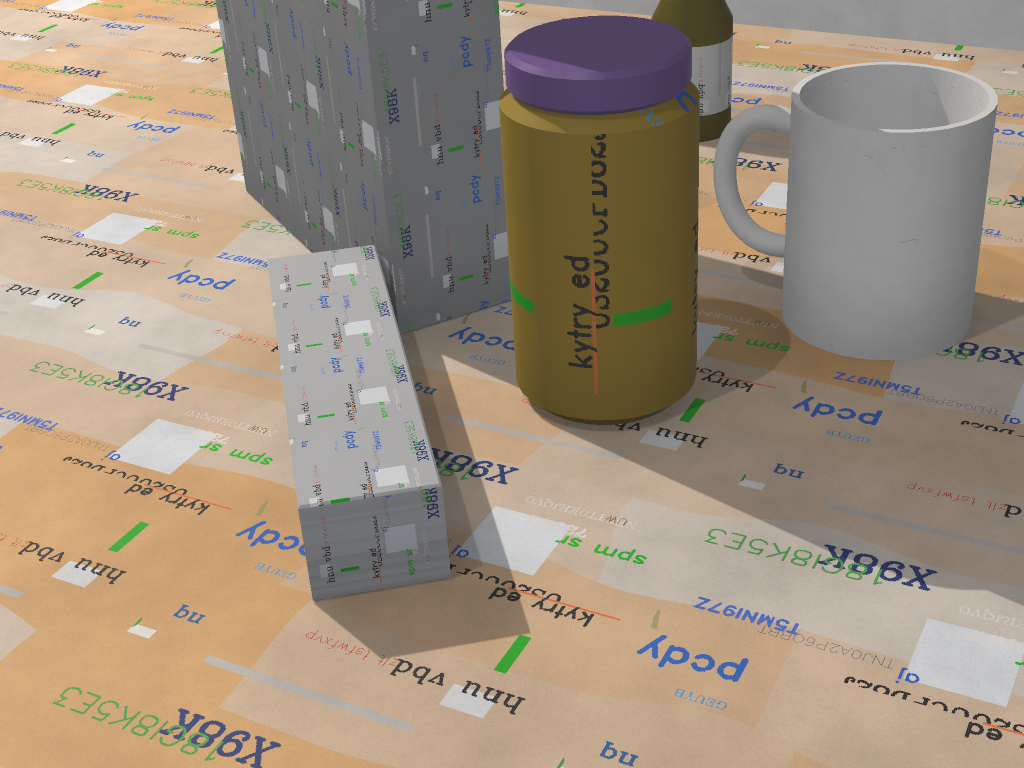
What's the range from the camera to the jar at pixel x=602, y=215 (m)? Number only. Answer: 0.508
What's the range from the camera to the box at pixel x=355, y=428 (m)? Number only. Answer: 0.496
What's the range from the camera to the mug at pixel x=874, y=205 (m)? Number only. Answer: 0.556
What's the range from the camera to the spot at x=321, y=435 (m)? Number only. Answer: 0.493
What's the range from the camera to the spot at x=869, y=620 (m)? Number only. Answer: 0.455
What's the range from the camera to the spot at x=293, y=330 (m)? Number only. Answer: 0.558
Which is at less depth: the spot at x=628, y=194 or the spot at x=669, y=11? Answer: spot at x=628, y=194
